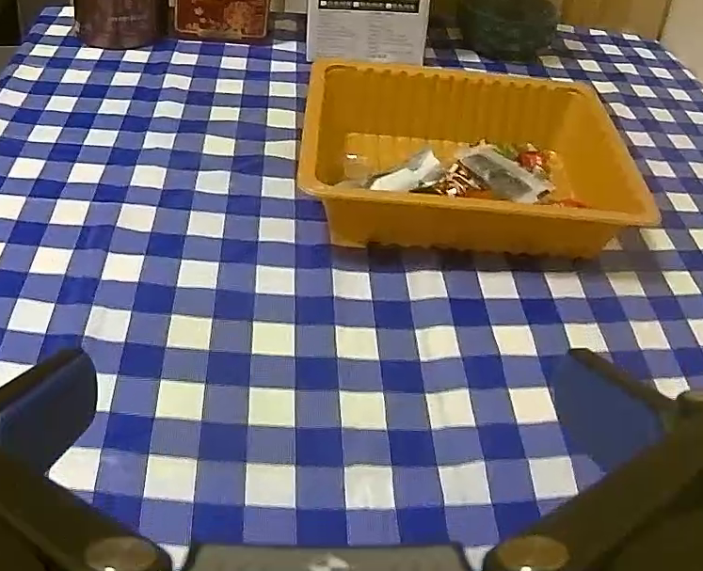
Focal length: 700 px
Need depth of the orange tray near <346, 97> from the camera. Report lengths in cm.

about 64cm

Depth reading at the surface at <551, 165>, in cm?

about 65cm

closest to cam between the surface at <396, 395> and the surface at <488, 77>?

the surface at <396, 395>

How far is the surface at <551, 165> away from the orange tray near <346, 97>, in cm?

about 21cm

